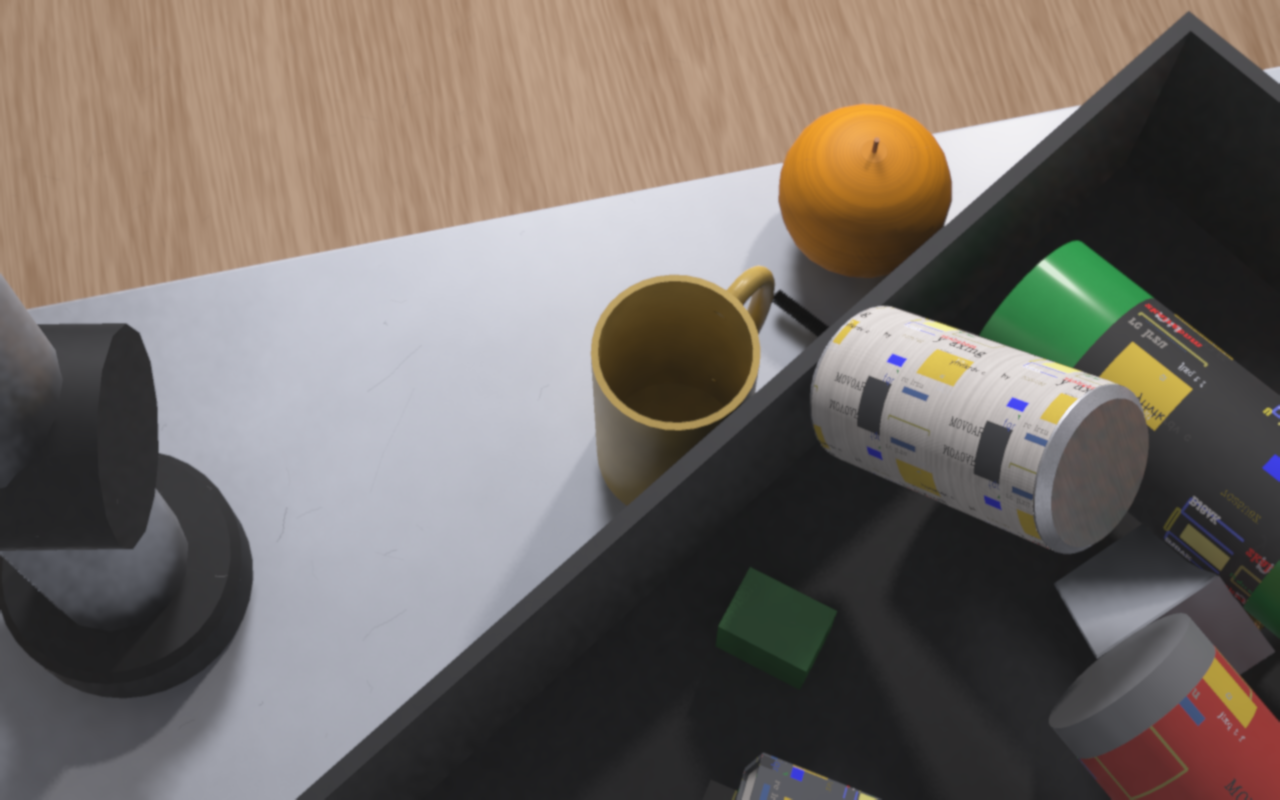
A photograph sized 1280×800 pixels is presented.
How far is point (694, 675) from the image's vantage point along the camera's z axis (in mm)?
813

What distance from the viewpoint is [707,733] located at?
0.803m

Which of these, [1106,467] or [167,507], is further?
[167,507]

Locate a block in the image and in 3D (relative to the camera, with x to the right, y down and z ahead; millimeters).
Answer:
[775,628], at (58, 99, 786)

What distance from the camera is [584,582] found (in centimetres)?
72.6

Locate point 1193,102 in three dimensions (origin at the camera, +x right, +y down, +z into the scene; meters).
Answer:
(0.254, -0.136, 0.836)

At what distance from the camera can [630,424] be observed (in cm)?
74.7

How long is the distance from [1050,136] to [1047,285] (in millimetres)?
72

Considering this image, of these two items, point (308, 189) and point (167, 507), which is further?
point (308, 189)

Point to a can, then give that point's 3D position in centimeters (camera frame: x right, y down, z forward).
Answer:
[981, 427], at (12.6, 1.0, 67.3)

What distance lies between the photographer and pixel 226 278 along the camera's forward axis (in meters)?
0.891

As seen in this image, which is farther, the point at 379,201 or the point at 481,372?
the point at 379,201

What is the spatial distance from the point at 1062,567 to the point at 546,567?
0.773 ft

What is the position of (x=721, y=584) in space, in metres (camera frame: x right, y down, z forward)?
(0.037, 0.084, 0.829)

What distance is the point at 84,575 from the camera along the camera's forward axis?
0.719 metres

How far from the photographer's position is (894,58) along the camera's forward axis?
173.5cm

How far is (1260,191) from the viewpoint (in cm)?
84.2

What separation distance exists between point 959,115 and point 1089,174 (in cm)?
86.3

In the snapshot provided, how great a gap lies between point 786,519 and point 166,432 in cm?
29.4
